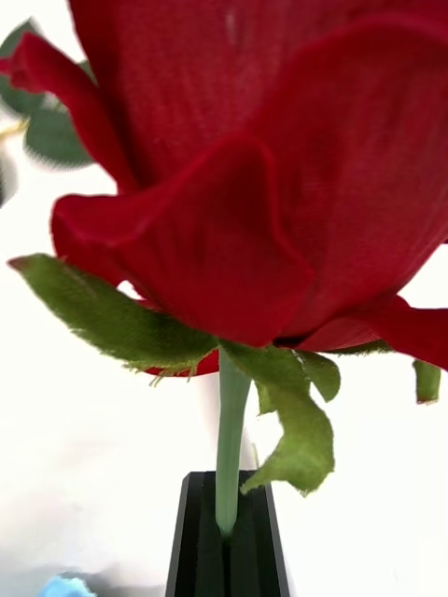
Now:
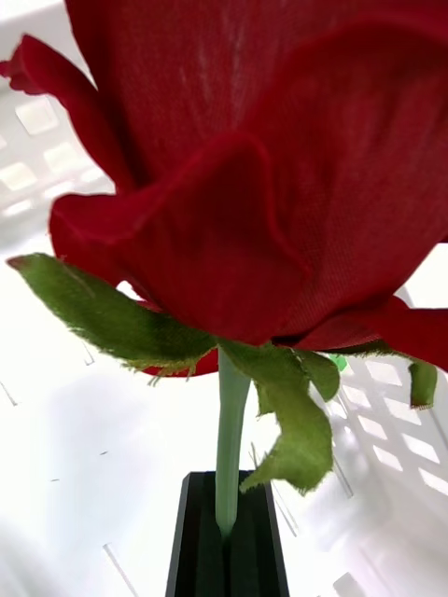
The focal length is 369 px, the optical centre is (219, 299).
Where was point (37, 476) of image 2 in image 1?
[336, 421]
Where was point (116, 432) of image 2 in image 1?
[407, 401]
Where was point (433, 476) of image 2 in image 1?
out of view
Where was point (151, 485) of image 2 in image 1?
[423, 457]
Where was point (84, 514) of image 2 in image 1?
[363, 465]
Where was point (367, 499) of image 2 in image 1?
out of view
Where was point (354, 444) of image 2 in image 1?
out of view
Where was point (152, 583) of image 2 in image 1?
[402, 543]
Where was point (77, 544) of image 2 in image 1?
[351, 489]
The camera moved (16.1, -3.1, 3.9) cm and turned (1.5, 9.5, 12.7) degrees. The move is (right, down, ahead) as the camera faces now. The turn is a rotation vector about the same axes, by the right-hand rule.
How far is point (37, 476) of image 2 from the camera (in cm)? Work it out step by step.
In image 1: (336, 421)
Lens distortion: small
Without the rotation = (336, 421) rotated by (-1.5, -9.5, -12.7) degrees = (296, 405)
Parallax in x = 296 - 37 = 259 px
Pixels from centre = 296 - 219 = 77 px
Depth = (focal length * move right - pixels from centre * move ahead) / parallax = (369 * 16.1 - 77 * 3.9) / 259 = (5940.9 - 300.3) / 259 = 5640.6 / 259 = 21.8 cm
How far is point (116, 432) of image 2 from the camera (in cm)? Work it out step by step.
In image 1: (407, 401)
Lens distortion: small
Without the rotation = (407, 401) rotated by (-1.5, -9.5, -12.7) degrees = (354, 369)
Parallax in x = 354 - 116 = 238 px
Pixels from centre = 354 - 219 = 135 px
Depth = (focal length * move right - pixels from centre * move ahead) / parallax = (369 * 16.1 - 135 * 3.9) / 238 = (5940.9 - 526.5) / 238 = 5414.4 / 238 = 22.7 cm
